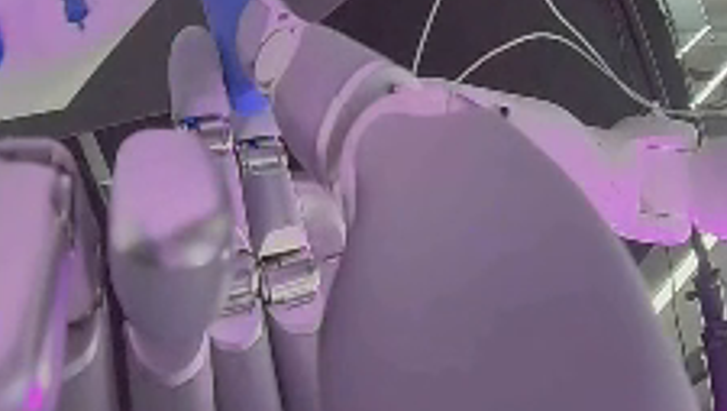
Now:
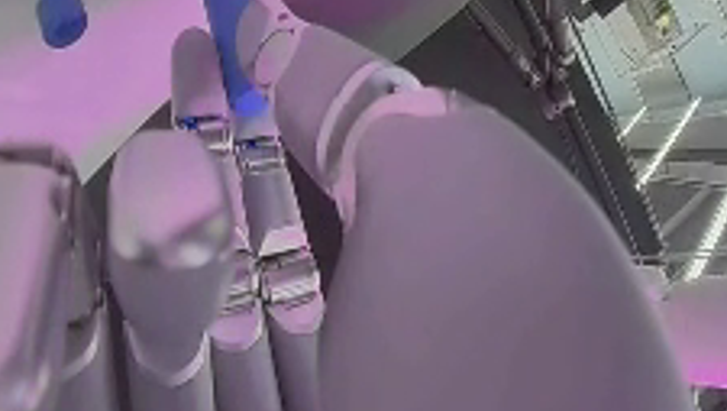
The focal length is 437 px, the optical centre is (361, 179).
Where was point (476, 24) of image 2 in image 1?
out of view
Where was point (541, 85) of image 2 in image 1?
out of view
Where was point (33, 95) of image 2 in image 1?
out of view
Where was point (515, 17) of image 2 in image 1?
out of view
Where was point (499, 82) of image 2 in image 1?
out of view
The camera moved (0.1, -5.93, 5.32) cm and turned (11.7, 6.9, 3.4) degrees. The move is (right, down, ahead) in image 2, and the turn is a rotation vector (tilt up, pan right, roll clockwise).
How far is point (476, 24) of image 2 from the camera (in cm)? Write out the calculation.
Same point in image 1: out of view, so can't triangulate
Depth by eye ≈ 67.2 cm
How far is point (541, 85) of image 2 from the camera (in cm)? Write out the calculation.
Same point in image 1: out of view, so can't triangulate
Depth by eye ≈ 67.2 cm
